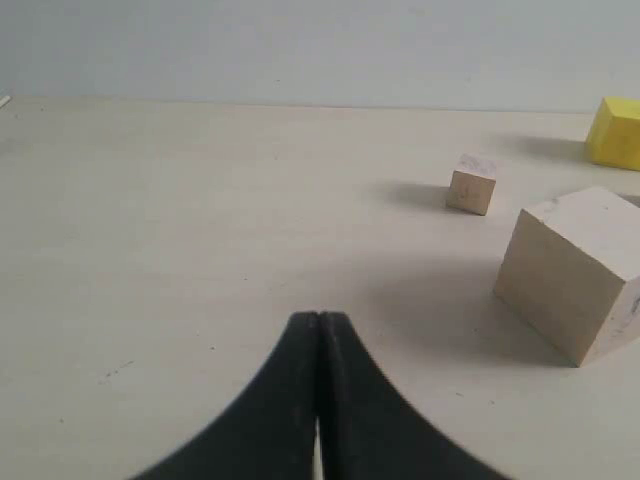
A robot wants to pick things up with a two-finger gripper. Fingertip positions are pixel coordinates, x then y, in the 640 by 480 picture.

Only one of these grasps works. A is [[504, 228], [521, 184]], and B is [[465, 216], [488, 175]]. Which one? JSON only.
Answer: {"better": "B", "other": "misses"}

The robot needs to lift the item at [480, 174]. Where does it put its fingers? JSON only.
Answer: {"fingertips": [[441, 184], [502, 200]]}

